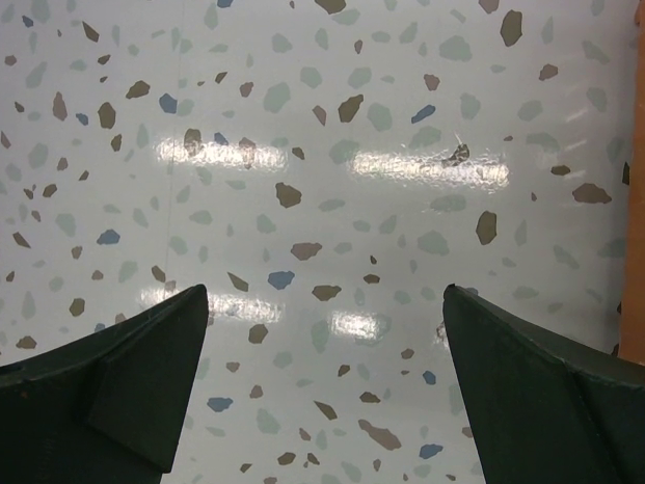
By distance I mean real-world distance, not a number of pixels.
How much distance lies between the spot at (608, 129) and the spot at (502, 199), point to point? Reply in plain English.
I'd say 2.8 inches.

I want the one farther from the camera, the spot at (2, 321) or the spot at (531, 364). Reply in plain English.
My answer is the spot at (2, 321).

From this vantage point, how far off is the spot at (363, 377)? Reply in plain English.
Looks like 10.6 inches.

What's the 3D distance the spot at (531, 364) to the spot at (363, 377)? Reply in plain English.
Estimated: 7.7 inches.

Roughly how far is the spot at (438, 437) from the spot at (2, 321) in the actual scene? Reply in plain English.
They're about 13.5 inches apart.

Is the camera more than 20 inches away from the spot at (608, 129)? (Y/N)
N

